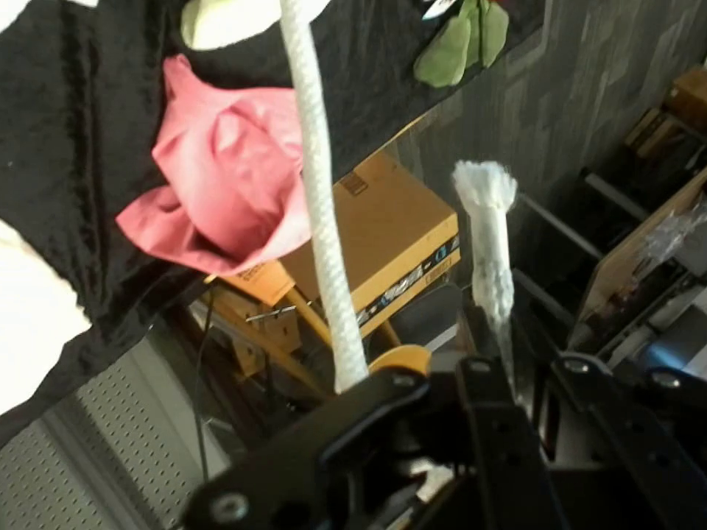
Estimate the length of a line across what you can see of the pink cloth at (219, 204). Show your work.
Actual span ≈ 17.1 cm
Opposite edges: (200, 269), (255, 88)
Span in the image = √((255 - 200)² + (269 - 88)²) = 189 px
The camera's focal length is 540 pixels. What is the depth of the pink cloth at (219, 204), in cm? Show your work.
Depth = focal length × actual span / span in the image = 540 × 17.1 / 189 = 48.9 cm
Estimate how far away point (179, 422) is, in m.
1.051
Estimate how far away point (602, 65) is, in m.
2.321
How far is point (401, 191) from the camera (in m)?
1.118
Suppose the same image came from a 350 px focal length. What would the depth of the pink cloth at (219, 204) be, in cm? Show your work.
Depth = focal length × actual span / span in the image = 350 × 17.1 / 189 = 31.7 cm
